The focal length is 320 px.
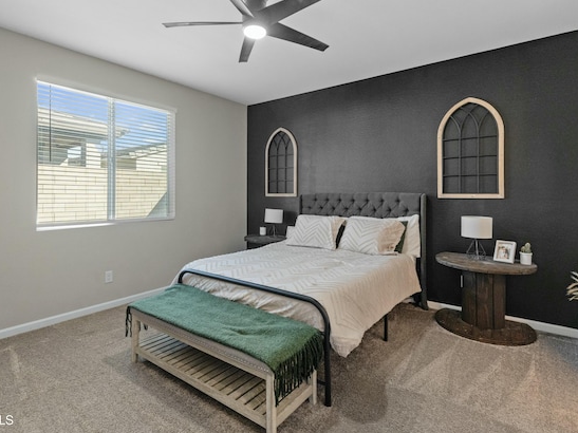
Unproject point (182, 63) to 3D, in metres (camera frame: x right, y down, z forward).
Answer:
(-1.19, -1.69, 3.52)

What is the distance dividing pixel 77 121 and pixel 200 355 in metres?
2.69

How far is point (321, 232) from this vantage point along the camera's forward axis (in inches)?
149

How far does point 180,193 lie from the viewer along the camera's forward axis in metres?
4.23

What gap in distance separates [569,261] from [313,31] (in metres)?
3.10

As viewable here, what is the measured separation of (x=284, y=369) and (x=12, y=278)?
274 centimetres

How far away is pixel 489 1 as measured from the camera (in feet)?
8.17

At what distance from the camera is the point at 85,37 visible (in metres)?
2.88

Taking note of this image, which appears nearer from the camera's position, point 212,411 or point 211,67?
point 212,411

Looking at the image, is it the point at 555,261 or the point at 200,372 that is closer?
the point at 200,372

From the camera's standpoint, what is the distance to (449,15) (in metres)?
2.65

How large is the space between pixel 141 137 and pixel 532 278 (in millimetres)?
4461

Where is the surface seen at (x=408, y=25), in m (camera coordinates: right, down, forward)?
(1.02, -1.64, 2.79)

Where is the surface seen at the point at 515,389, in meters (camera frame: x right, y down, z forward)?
(1.46, 1.12, 2.15)

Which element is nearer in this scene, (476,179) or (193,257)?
(476,179)

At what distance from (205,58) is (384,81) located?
83.2 inches

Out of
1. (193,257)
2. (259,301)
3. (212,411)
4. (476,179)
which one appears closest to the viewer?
(212,411)

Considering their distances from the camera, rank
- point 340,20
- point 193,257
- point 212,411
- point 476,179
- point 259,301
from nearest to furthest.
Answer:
point 212,411 < point 259,301 < point 340,20 < point 476,179 < point 193,257

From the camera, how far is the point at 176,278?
9.09 ft

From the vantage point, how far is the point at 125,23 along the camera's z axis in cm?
267

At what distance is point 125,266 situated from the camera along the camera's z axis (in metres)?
3.66

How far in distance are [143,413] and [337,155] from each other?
11.6 feet

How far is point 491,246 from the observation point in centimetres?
334
